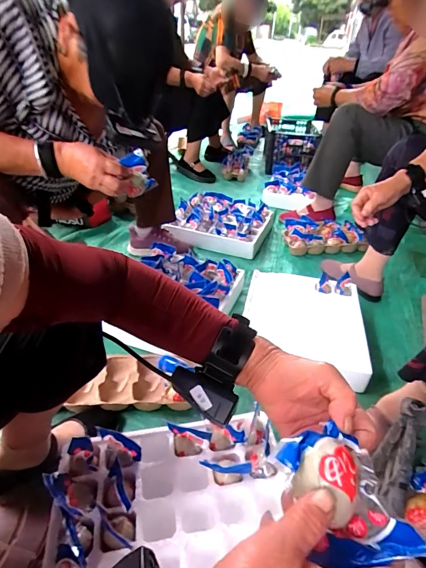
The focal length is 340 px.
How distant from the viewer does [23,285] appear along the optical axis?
0.236m

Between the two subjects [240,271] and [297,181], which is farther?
[297,181]

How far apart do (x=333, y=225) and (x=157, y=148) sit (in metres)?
0.883

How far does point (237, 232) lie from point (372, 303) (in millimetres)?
538

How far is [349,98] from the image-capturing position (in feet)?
4.340

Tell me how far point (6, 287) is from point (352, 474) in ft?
0.867

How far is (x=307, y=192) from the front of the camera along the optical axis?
5.324 ft

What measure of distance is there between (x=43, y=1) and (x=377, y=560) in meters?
0.829

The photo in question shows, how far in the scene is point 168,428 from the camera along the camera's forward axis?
0.621 meters

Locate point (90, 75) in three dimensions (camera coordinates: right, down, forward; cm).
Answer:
(-21.7, -36.9, 64.4)

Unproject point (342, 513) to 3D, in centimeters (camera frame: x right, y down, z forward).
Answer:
(8.7, 15.5, 22.0)

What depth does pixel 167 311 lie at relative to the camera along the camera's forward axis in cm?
33.3

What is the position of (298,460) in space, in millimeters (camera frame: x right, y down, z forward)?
(63, 129, 242)

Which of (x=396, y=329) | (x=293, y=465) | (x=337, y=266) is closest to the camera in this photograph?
(x=293, y=465)

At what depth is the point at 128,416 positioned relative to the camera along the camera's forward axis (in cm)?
72.5

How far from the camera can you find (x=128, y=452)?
0.583m

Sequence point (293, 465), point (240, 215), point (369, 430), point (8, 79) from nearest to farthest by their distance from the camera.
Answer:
point (293, 465), point (369, 430), point (8, 79), point (240, 215)

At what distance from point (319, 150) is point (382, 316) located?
844 mm

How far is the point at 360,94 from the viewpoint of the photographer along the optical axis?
1279 mm

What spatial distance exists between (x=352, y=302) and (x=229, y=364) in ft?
2.504

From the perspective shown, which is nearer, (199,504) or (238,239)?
(199,504)

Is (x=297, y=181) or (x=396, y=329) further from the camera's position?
(x=297, y=181)

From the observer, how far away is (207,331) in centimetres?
33.2
